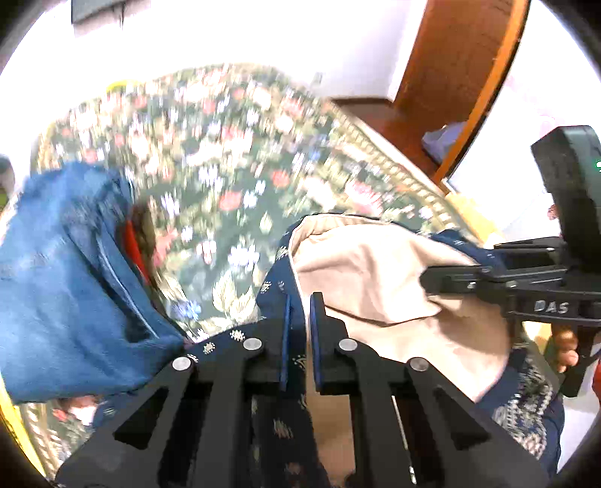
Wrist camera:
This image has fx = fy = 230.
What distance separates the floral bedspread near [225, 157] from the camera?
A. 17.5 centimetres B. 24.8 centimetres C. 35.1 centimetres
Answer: B
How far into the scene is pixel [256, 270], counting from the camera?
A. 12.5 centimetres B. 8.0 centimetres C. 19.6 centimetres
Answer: C
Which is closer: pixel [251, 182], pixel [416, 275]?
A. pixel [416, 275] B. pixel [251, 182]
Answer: A
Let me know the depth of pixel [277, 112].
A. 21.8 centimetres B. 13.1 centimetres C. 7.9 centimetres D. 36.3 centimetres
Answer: D
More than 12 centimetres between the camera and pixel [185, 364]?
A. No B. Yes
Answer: A
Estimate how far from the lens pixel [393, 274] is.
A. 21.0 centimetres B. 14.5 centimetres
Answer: B
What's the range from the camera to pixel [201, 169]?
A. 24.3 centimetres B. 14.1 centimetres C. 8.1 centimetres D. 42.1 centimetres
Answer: A
